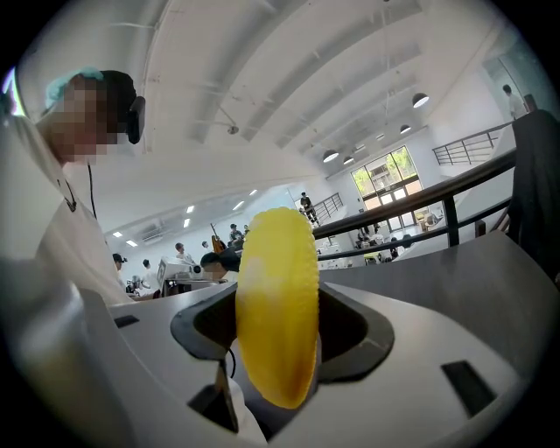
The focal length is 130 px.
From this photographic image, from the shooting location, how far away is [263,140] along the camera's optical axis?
3.747m

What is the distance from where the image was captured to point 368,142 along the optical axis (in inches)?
179.99

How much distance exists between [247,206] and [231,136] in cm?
364.7

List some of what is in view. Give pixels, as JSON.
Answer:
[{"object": "cob", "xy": [278, 290]}]

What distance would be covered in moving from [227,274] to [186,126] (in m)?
2.865

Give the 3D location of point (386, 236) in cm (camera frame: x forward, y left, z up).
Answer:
(545.1, -517.1, -59.3)

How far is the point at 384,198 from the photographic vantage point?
531.7cm

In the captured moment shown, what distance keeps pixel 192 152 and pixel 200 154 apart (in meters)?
0.181

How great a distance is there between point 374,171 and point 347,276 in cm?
678.1

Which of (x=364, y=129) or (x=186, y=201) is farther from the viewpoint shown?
(x=364, y=129)

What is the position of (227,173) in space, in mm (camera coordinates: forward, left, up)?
(2969, 1267, 1223)

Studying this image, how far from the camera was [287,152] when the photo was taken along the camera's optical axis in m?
4.626

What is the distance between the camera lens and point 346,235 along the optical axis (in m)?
6.457

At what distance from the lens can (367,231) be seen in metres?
6.146

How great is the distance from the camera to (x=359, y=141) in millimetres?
4754

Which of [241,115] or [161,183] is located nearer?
[161,183]

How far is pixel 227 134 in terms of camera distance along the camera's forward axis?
9.085ft

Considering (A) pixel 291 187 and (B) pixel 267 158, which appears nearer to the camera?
(B) pixel 267 158
